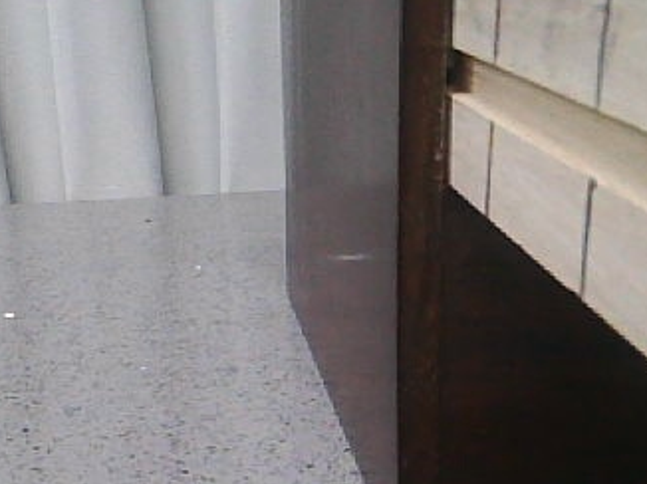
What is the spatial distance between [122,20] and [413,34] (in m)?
0.51

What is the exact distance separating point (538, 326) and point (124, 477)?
0.16 m

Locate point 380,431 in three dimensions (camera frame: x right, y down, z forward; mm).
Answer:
(18, 60, 311)

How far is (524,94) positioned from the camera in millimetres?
219

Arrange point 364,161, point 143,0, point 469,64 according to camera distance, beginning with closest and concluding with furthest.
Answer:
point 469,64 < point 364,161 < point 143,0

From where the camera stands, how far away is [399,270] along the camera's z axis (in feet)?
0.90

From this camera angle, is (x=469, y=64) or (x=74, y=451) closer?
(x=469, y=64)

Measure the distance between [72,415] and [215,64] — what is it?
16.25 inches

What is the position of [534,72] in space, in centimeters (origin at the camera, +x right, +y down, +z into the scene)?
(4.3, -3.5, 21.0)

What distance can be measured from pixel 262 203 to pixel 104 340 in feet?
0.92

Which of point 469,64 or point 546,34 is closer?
point 546,34

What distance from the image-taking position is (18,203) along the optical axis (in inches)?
30.12

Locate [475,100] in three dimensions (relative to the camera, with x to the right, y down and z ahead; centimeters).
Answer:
(3.7, -3.5, 25.2)

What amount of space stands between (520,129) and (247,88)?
21.74 inches

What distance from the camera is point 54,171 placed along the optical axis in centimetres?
76.7

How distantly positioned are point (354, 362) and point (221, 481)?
0.212 ft

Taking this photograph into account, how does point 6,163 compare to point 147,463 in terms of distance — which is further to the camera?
point 6,163

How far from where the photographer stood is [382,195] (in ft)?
0.94

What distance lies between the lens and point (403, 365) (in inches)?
11.08

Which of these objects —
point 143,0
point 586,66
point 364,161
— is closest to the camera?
point 586,66

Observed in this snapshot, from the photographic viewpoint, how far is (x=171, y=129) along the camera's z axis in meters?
0.77

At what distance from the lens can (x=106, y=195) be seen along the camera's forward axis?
767mm

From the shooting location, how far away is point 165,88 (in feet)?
2.48
